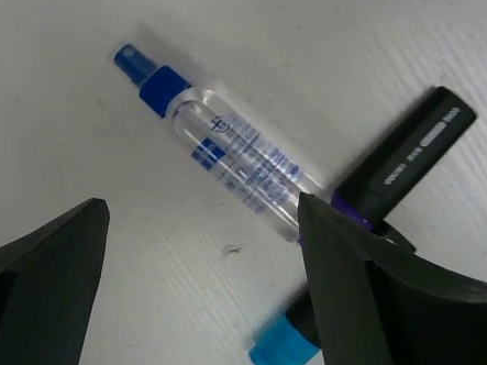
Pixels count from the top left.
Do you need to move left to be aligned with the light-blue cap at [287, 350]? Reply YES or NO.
NO
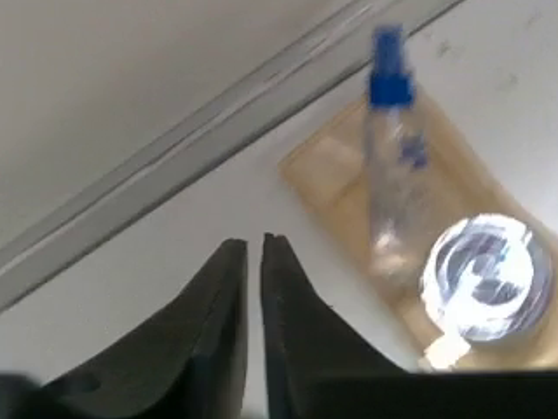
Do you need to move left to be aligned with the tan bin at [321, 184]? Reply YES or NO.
NO
